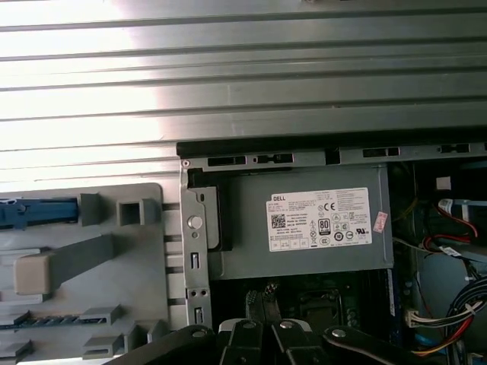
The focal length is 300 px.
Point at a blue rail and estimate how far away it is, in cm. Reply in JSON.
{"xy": [37, 213], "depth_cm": 26.7}
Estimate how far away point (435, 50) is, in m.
0.39
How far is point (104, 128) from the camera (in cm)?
37.6
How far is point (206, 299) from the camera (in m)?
0.21
